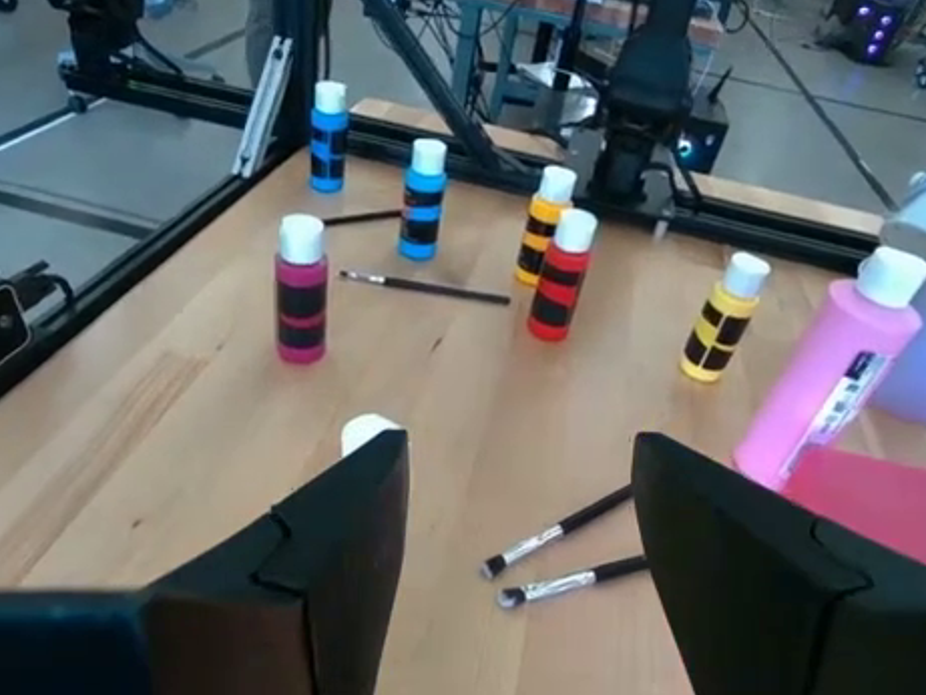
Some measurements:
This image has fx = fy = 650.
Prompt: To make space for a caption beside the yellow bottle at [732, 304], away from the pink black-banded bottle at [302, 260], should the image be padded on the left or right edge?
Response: Right.

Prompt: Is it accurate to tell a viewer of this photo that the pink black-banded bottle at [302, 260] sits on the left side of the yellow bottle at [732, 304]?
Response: Yes.

